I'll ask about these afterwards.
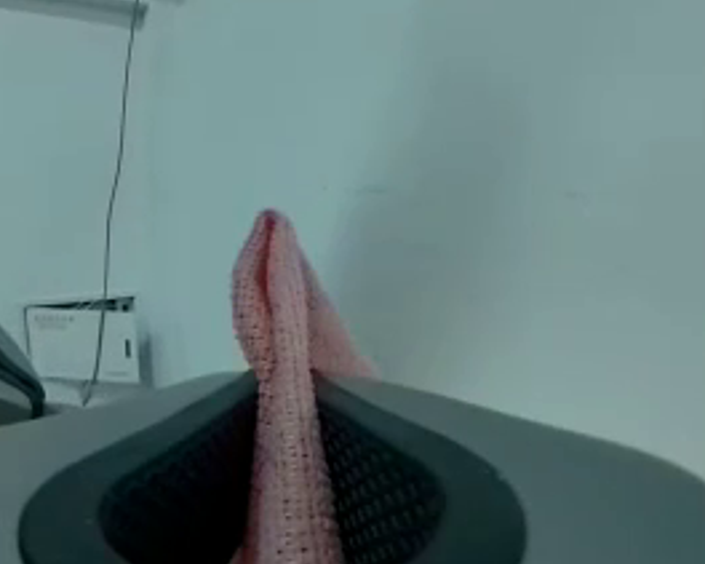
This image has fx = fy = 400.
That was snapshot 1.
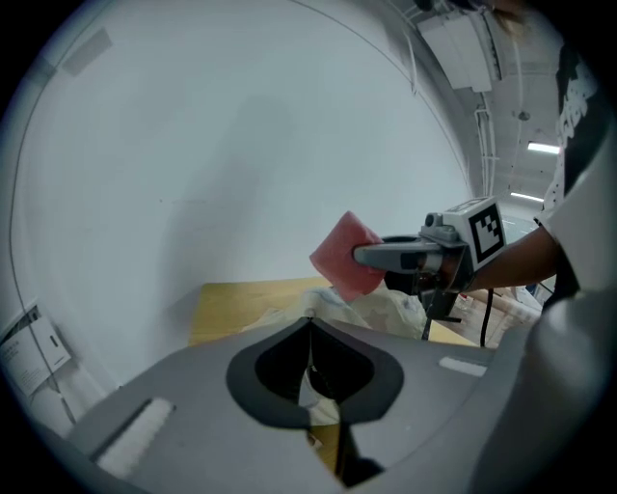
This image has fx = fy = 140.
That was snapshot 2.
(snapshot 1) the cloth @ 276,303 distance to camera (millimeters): 109
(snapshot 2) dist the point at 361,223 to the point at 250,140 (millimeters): 412
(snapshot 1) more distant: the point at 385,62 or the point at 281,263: point at 385,62
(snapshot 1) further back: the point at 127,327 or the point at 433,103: point at 127,327
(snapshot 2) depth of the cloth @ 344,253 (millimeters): 190
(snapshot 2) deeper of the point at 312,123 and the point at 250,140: point at 312,123
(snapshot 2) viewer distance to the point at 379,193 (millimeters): 648
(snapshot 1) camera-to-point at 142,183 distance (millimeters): 944
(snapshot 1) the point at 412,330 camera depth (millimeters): 500
